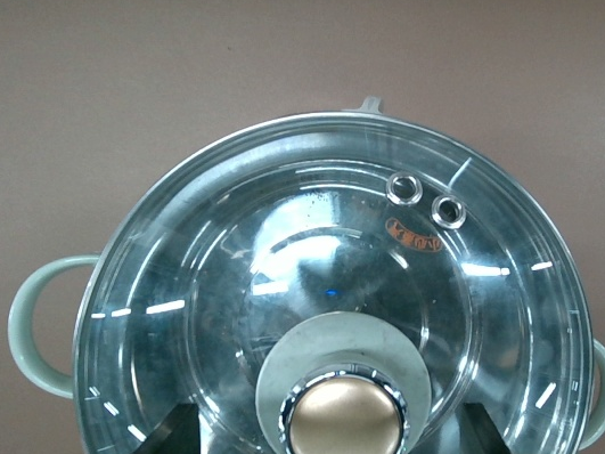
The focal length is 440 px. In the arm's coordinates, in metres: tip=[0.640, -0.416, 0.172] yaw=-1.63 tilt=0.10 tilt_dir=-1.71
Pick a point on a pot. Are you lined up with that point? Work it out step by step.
Pot: at (336, 277)
Spot straight below the gripper: (331, 412)
Error right in the picture ≈ 0.006 m
Error up in the picture ≈ 0.042 m
Picture right, in the arm's axes = (cos(yaw), sin(yaw)) = (cos(-1.63), sin(-1.63)) = (-0.059, -0.998)
Picture up, in the arm's axes = (-sin(yaw), cos(yaw)) = (0.998, -0.059)
Move = error right * picture right + error up * picture up = 0.006 * (-0.059, -0.998) + 0.042 * (0.998, -0.059) = (0.042, -0.008) m
Goal = tip + move = (0.640, -0.416) + (0.042, -0.008) = (0.682, -0.424) m
Distance to move = sqrt(0.042^2 + (-0.008)^2) = 0.043 m
Lined up (within 0.02 m)? 0.043 >= 0.02, so no
